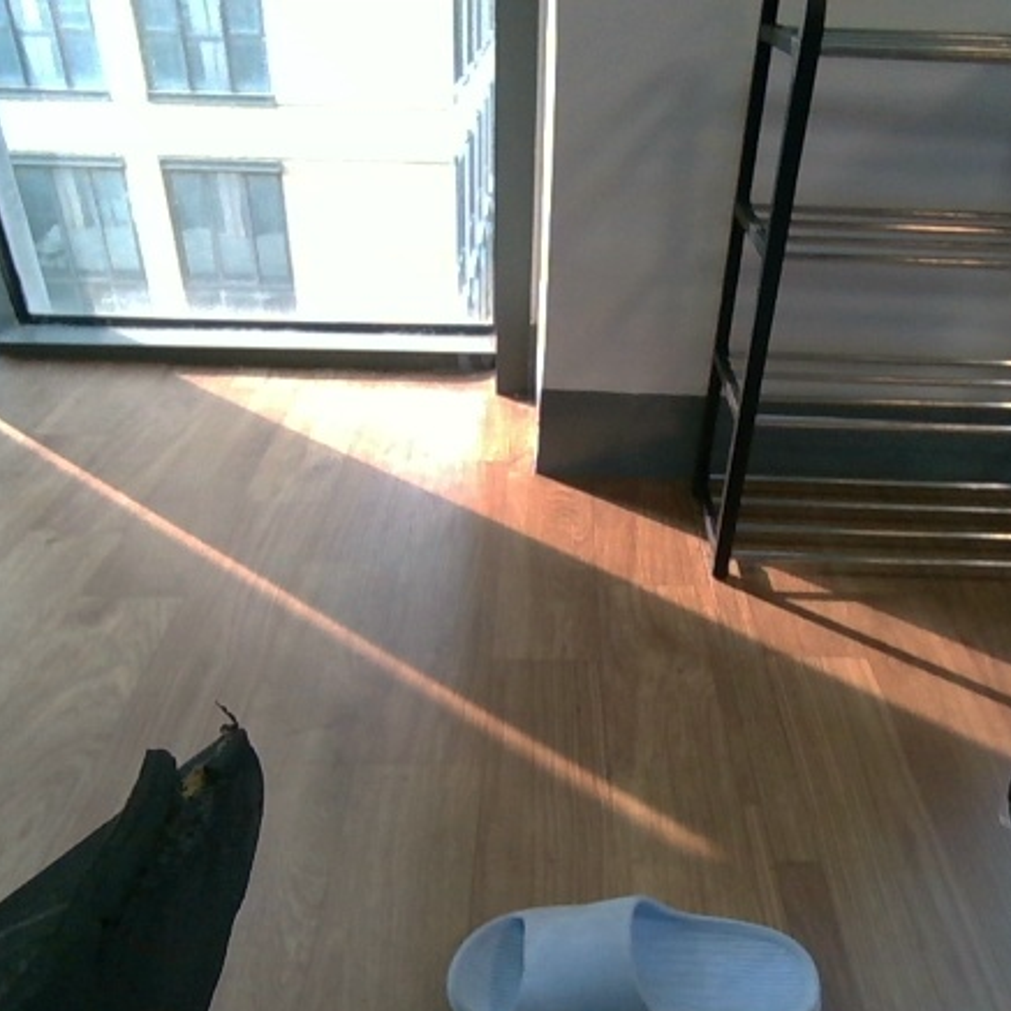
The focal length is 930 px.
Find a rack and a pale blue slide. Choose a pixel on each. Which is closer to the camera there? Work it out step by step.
Rack: pixel (970, 521), depth: about 114.3 cm
Pale blue slide: pixel (616, 977), depth: about 57.4 cm
Depths: 57.4 < 114.3
Closer to the camera: pale blue slide
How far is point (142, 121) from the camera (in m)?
1.563
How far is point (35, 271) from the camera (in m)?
1.662
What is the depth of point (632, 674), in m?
0.867
